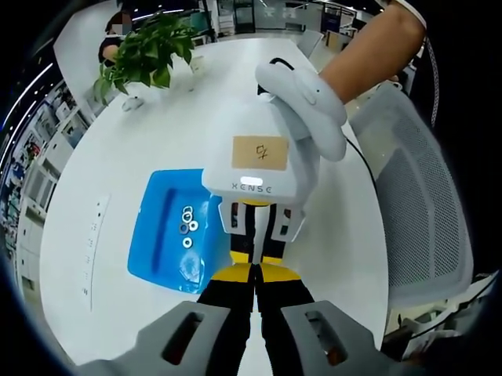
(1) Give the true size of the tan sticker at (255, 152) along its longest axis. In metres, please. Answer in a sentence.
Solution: The object referred to as the tan sticker at (255, 152) is roughly 0.025 metres long.
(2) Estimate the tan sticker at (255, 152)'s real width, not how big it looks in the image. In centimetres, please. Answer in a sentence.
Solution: The width across the tan sticker at (255, 152) works out to 1.5 centimetres.
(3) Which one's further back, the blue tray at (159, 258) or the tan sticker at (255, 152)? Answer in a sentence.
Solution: Between the blue tray at (159, 258) and the tan sticker at (255, 152), the more distant from the lens is the blue tray.
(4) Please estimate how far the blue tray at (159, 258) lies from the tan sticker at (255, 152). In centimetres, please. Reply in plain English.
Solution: Straight-line distance, the blue tray at (159, 258) to the tan sticker at (255, 152): 24.2 centimetres.
